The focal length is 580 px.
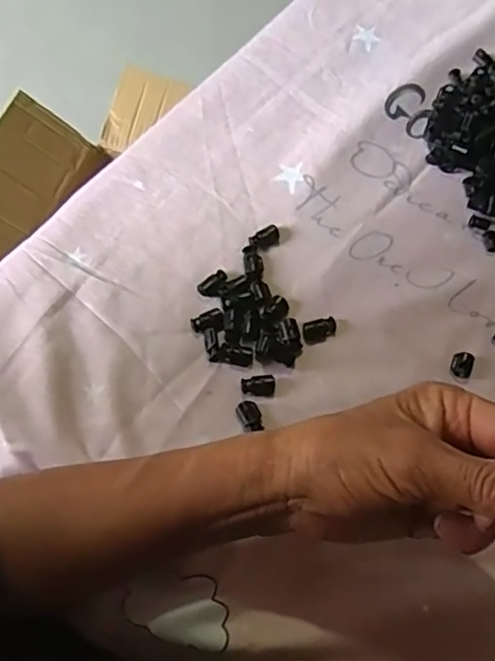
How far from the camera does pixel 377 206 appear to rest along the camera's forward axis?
42.4cm

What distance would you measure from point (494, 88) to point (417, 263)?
16.2cm

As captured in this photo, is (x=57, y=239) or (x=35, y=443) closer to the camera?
(x=35, y=443)

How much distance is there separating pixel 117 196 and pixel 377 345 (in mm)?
209

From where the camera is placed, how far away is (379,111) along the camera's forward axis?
1.500ft

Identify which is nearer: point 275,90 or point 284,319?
point 284,319

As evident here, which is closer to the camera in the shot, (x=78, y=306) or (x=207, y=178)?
(x=78, y=306)

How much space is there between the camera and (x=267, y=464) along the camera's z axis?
0.846 feet

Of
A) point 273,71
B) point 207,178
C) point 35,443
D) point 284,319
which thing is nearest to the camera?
point 35,443

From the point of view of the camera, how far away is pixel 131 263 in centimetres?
40.0

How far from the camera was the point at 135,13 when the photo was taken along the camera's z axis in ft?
4.194

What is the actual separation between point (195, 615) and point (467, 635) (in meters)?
0.147

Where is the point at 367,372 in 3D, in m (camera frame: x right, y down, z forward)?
(0.076, 0.027, 0.368)

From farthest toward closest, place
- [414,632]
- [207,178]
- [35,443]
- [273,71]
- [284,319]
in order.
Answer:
[273,71], [207,178], [284,319], [35,443], [414,632]

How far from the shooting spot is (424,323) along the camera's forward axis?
0.383m

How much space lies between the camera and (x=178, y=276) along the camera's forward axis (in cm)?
39.6

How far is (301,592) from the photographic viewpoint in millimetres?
299

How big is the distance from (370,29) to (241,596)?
448 mm

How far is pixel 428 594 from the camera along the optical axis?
305 millimetres

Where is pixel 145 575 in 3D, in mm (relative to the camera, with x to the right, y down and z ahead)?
(-57, 137, 314)

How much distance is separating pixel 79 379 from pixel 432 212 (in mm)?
270

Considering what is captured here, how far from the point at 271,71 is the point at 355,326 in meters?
0.225

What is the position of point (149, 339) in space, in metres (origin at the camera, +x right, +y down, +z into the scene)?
(-0.062, 0.007, 0.373)
